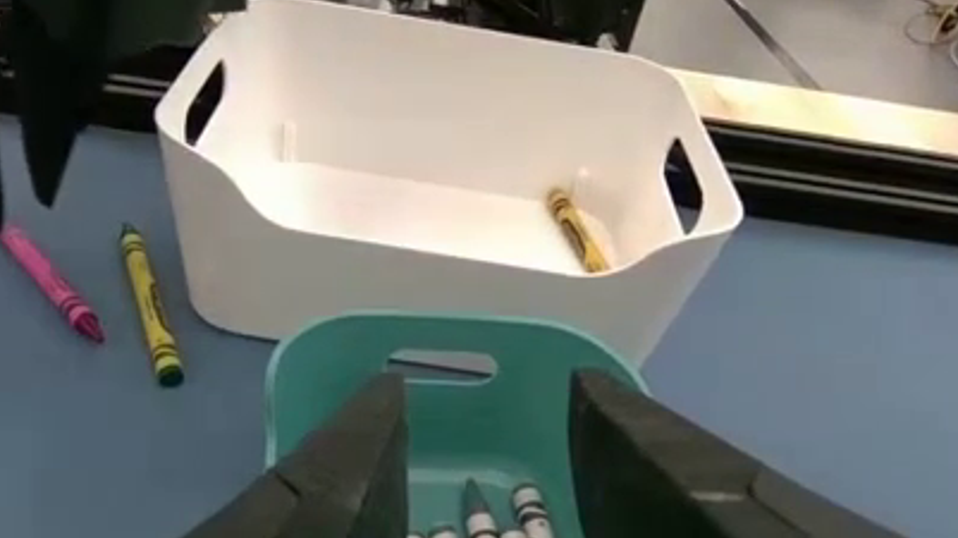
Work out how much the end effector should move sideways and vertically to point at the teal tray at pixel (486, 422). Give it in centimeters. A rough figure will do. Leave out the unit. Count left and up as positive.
(-1, -7)
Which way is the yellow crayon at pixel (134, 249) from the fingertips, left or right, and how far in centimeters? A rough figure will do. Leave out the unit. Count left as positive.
12
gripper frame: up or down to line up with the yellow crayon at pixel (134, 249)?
down
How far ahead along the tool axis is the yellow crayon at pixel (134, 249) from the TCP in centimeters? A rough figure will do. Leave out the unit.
20
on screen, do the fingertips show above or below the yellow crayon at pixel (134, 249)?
below
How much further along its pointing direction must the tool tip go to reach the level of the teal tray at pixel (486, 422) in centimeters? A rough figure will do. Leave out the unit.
12
